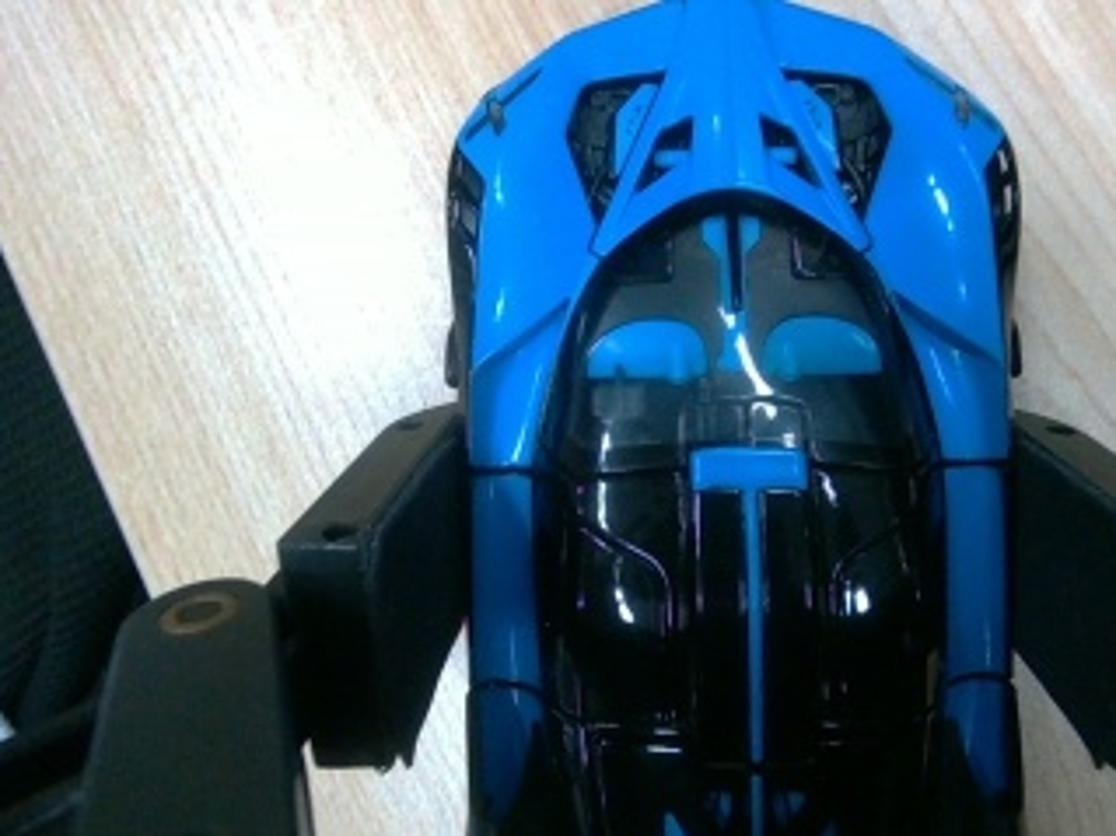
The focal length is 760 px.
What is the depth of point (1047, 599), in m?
0.07
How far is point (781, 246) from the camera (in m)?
0.08
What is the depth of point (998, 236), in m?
0.08
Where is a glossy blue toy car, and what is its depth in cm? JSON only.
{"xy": [732, 211], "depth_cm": 7.8}
